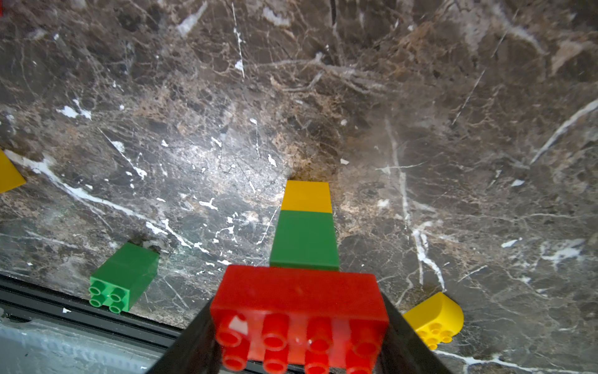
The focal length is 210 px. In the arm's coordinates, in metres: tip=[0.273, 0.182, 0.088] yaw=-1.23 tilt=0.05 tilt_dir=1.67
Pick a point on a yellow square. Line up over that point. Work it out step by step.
Yellow square: pixel (306, 195)
Where the gripper would land: (299, 305)
Offset right in the picture ≈ 0.002 m
Offset up in the picture ≈ 0.020 m
Picture right, in the arm's axes = (cos(yaw), sin(yaw)) = (cos(-1.23), sin(-1.23)) = (0.334, -0.942)
Picture up, in the arm's axes = (-sin(yaw), cos(yaw)) = (0.942, 0.334)
Move = offset right × picture right + offset up × picture up = 0.002 × (0.334, -0.942) + 0.020 × (0.942, 0.334) = (0.020, 0.005) m
New position = tip + move = (0.273, 0.182) + (0.020, 0.005) = (0.293, 0.187) m
Distance to move = √(0.020² + 0.005²) = 0.021 m
Lined up before the move (within 0.02 m)? 0.021 ≥ 0.02, so no
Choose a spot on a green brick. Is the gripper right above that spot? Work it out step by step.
Green brick: pixel (121, 279)
Where the gripper would land: (299, 305)
Offset right in the picture ≈ -0.151 m
Offset up in the picture ≈ -0.055 m (measured in the arm's xy plane; from this camera angle, the point appears above the landing spot)
Picture right, in the arm's axes = (cos(yaw), sin(yaw)) = (cos(-1.23), sin(-1.23)) = (0.334, -0.942)
Picture up, in the arm's axes = (-sin(yaw), cos(yaw)) = (0.942, 0.334)
Move = offset right × picture right + offset up × picture up = -0.151 × (0.334, -0.942) + (-0.055) × (0.942, 0.334) = (-0.102, 0.124) m
New position = tip + move = (0.273, 0.182) + (-0.102, 0.124) = (0.171, 0.306) m
Distance to move = √((-0.102)² + 0.124²) = 0.161 m
Lined up (within 0.02 m)? 0.161 ≥ 0.02, so no
